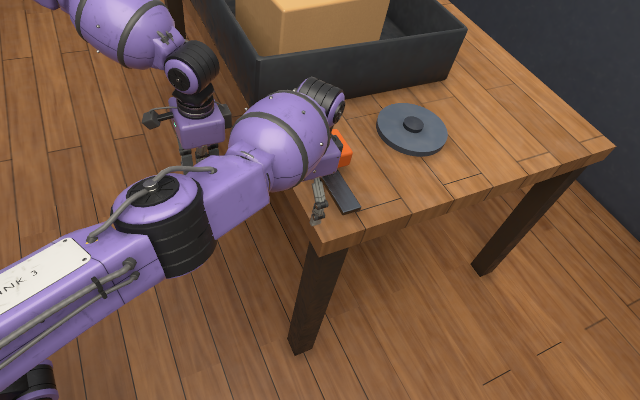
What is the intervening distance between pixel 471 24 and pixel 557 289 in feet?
3.887

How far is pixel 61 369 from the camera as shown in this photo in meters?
1.433

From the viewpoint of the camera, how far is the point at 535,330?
177.5 cm

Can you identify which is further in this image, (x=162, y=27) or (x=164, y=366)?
(x=164, y=366)

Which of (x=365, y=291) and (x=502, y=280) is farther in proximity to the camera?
(x=502, y=280)

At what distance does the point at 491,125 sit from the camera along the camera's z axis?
1300mm

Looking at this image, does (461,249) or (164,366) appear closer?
(164,366)

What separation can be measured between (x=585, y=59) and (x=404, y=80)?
1.405 m

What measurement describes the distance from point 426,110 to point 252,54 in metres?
0.528

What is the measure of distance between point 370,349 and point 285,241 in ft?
1.839

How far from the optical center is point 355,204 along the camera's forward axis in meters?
1.015

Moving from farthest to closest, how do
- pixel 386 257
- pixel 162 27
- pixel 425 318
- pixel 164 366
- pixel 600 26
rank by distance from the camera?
pixel 600 26 → pixel 386 257 → pixel 425 318 → pixel 164 366 → pixel 162 27

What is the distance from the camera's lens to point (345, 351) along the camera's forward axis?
160.7 cm

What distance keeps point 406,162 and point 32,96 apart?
2006 millimetres

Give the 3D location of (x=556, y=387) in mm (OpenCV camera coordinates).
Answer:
(886, 702, 1638)

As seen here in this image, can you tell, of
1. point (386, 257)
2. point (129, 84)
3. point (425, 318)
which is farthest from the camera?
point (129, 84)

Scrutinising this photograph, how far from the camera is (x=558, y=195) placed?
1497 millimetres

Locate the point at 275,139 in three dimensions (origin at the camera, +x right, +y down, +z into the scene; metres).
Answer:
(-0.056, -0.076, 0.550)

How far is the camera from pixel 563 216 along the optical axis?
7.222 ft

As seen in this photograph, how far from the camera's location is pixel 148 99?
2295 mm

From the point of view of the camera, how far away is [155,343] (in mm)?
1527

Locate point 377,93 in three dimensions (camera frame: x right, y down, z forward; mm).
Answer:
(173, -320, 1313)

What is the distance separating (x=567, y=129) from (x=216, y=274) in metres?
1.331
